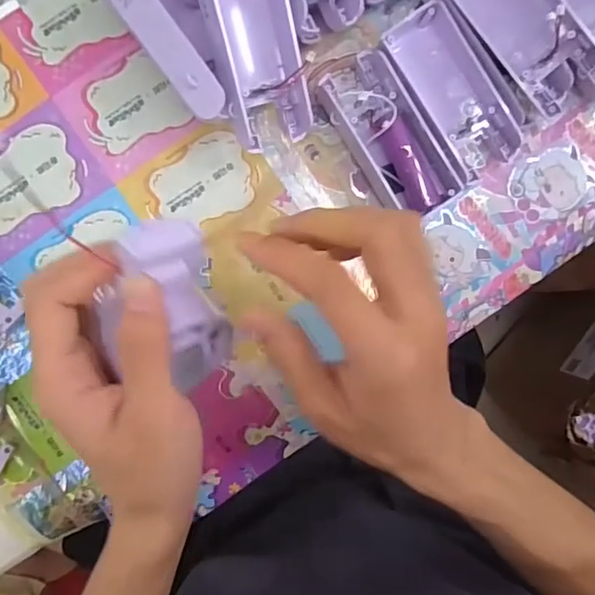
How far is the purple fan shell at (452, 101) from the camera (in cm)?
34.8
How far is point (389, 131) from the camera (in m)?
0.336
